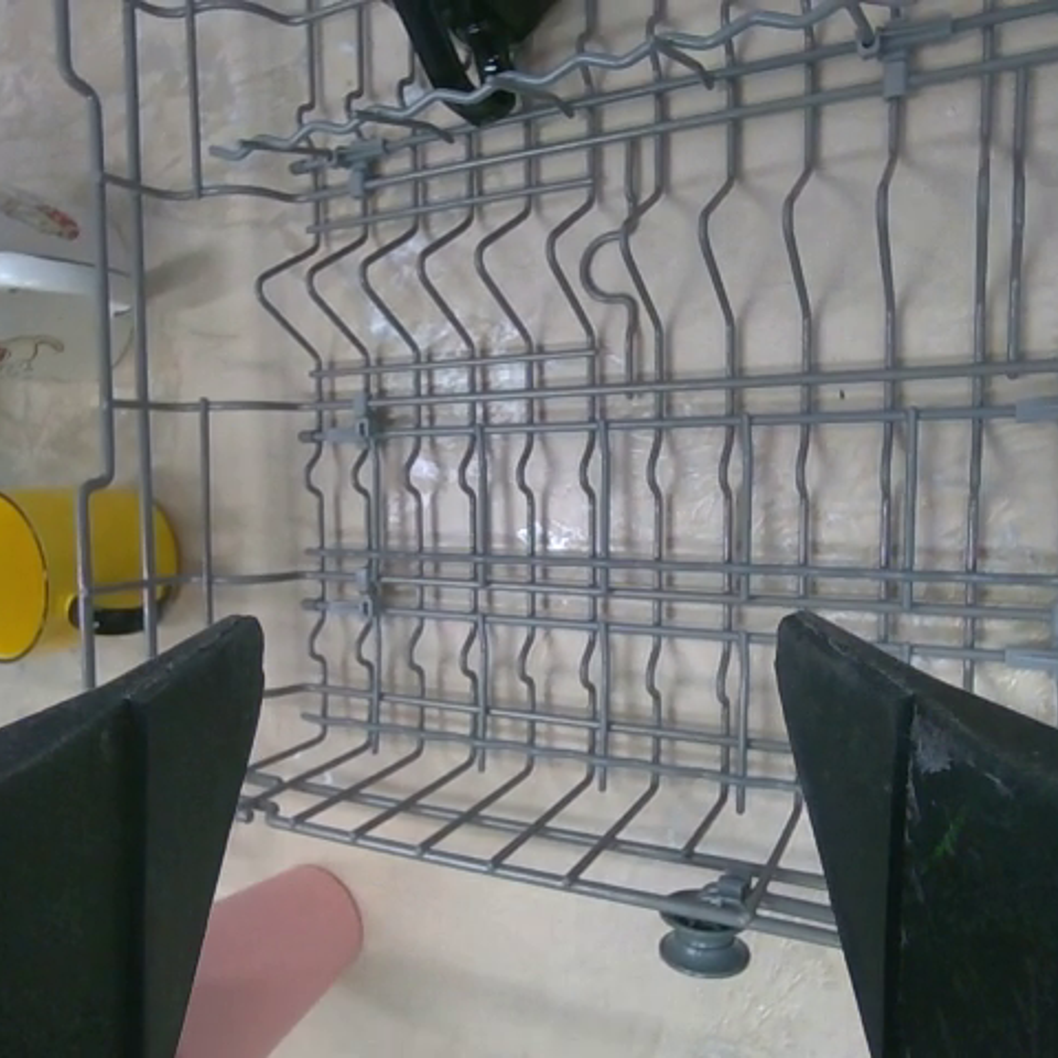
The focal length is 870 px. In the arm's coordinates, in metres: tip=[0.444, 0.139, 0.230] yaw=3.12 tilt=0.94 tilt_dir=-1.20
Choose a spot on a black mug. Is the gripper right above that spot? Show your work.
Black mug: at (433, 34)
Where the gripper would land: (778, 555)
Gap right in the image ≈ -0.107 m
Gap up in the image ≈ 0.192 m
Image right, in the arm's axes = (cos(yaw), sin(yaw)) = (cos(3.12), sin(3.12)) = (-1.000, 0.022)
Image up, in the arm's axes = (-sin(yaw), cos(yaw)) = (-0.022, -1.000)
Move = gap right · image right + gap up · image up = -0.107 · (-1.000, 0.022) + 0.192 · (-0.022, -1.000) = (0.103, -0.194) m
New position = tip + move = (0.444, 0.139) + (0.103, -0.194) = (0.547, -0.055) m
Length of the move = √(0.103² + (-0.194)²) = 0.220 m
Lined up (within 0.02 m)? 0.220 ≥ 0.02, so no
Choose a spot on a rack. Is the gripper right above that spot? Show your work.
Rack: at (589, 463)
Where the gripper would land: (778, 555)
Gap right in the image ≈ -0.079 m
Gap up in the image ≈ 0.037 m
Image right, in the arm's axes = (cos(yaw), sin(yaw)) = (cos(3.12), sin(3.12)) = (-1.000, 0.022)
Image up, in the arm's axes = (-sin(yaw), cos(yaw)) = (-0.022, -1.000)
Move = gap right · image right + gap up · image up = -0.079 · (-1.000, 0.022) + 0.037 · (-0.022, -1.000) = (0.078, -0.039) m
New position = tip + move = (0.444, 0.139) + (0.078, -0.039) = (0.522, 0.100) m
Length of the move = √(0.078² + (-0.039)²) = 0.087 m
Lined up (within 0.02 m)? 0.087 ≥ 0.02, so no
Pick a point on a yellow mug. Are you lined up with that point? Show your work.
Yellow mug: at (7, 538)
Where the gripper would land: (778, 555)
Gap right in the image ≈ -0.399 m
Gap up in the image ≈ 0.003 m
Image right, in the arm's axes = (cos(yaw), sin(yaw)) = (cos(3.12), sin(3.12)) = (-1.000, 0.022)
Image up, in the arm's axes = (-sin(yaw), cos(yaw)) = (-0.022, -1.000)
Move = gap right · image right + gap up · image up = -0.399 · (-1.000, 0.022) + 0.003 · (-0.022, -1.000) = (0.399, -0.012) m
New position = tip + move = (0.444, 0.139) + (0.399, -0.012) = (0.843, 0.127) m
Length of the move = √(0.399² + (-0.012)²) = 0.399 m
Lined up (within 0.02 m)? 0.399 ≥ 0.02, so no
